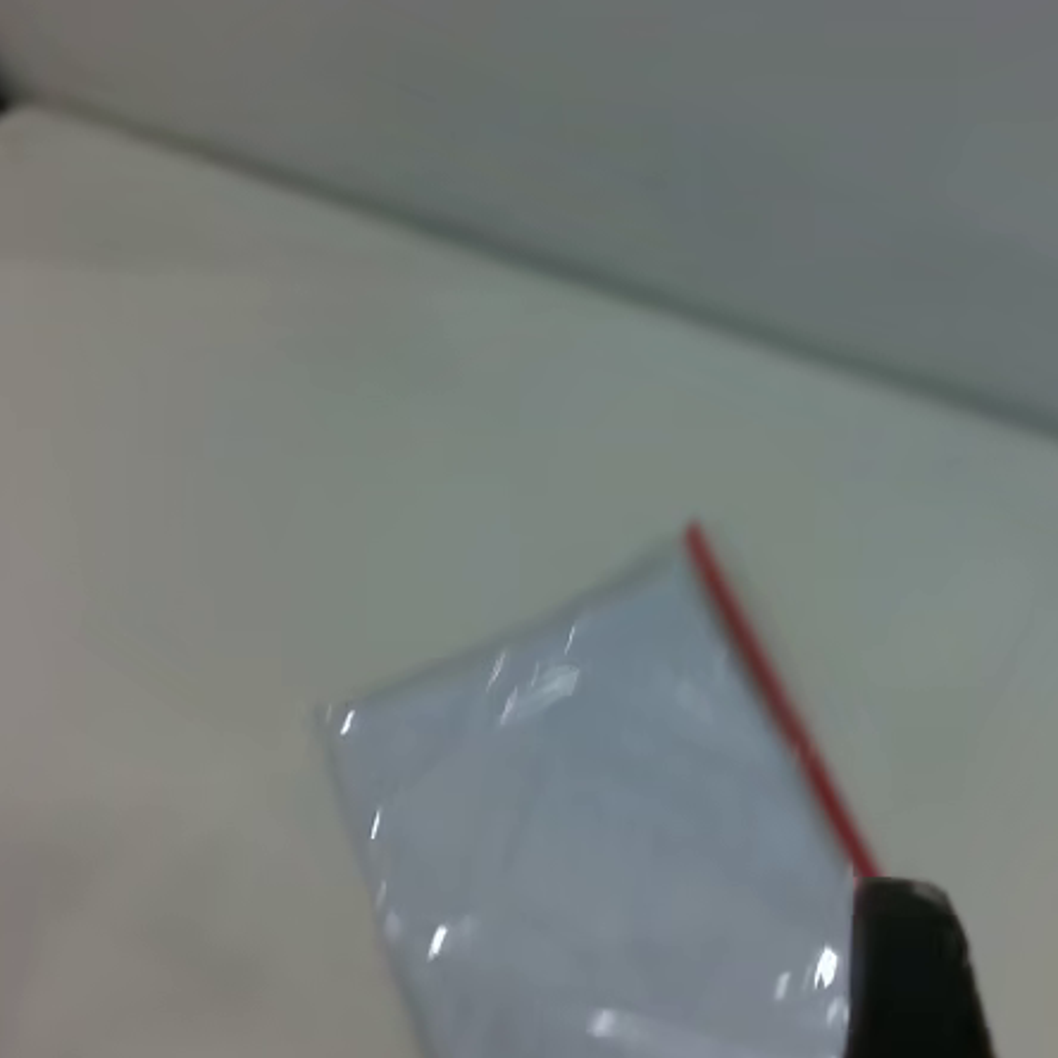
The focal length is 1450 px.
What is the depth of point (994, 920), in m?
0.674
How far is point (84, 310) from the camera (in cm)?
93.2
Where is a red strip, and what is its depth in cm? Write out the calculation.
Location: (782, 708)
Endpoints: (687, 530), (871, 875)
Apparent size = √((871 - 687)² + (875 - 530)²) = 391 px
Actual size ≈ 21.1 cm
Distance = focal length · actual size / apparent size = 1450 · 21.1 / 391 = 78.2 cm
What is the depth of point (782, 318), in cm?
82.0
